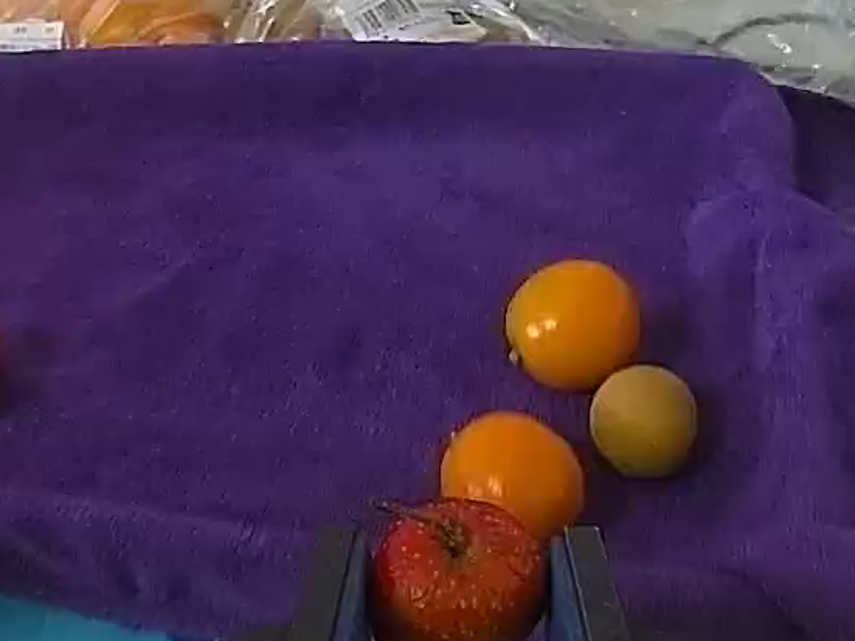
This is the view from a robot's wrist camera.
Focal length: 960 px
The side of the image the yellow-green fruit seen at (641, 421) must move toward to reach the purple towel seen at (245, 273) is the left.
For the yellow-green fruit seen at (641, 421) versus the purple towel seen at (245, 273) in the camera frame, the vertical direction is down.
